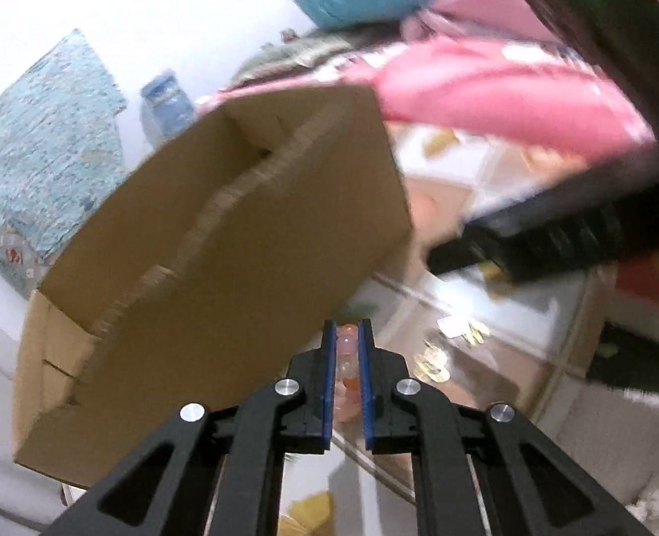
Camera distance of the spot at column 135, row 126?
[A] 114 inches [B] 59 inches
[B] 59 inches
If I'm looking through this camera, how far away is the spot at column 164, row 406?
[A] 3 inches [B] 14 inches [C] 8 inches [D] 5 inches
[D] 5 inches
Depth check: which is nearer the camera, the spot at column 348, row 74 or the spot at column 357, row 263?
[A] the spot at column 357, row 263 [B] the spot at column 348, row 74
[A] the spot at column 357, row 263
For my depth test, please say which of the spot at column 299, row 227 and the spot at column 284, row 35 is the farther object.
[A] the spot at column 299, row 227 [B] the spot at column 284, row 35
[B] the spot at column 284, row 35
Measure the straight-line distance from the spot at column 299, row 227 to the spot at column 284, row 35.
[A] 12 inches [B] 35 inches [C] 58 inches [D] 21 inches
[C] 58 inches
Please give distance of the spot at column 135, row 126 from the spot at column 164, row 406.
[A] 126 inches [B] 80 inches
[B] 80 inches
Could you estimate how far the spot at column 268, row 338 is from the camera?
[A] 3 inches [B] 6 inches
[B] 6 inches
